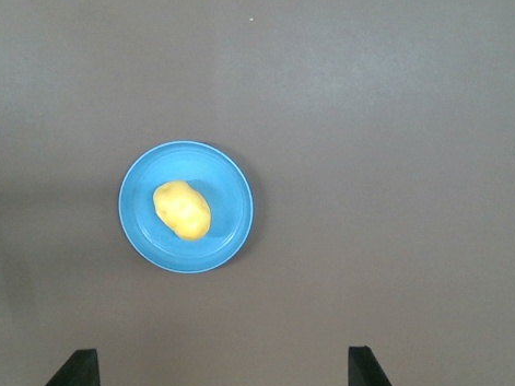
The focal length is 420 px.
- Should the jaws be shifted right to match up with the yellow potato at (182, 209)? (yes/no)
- No
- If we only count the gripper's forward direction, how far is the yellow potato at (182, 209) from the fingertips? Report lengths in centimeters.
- 41.4 cm
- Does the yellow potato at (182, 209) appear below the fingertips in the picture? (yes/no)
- No
